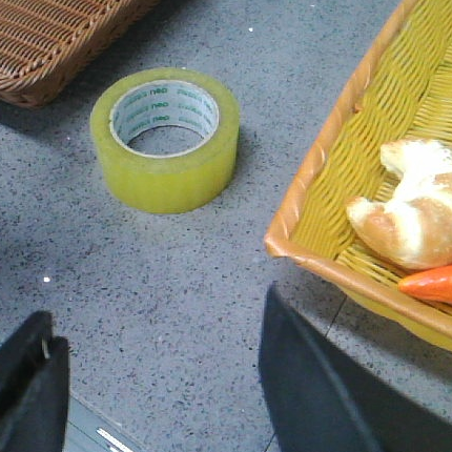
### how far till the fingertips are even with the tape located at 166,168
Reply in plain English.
Counting only the direction the gripper points, the tape located at 166,168 is ahead of the jaw tips by 24.4 centimeters.

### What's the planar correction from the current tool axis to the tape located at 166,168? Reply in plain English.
The alignment correction needed for the tape located at 166,168 in the gripper frame is 0.7 centimeters right and 3.2 centimeters down.

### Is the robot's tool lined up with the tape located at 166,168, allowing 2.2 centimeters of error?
Nope.

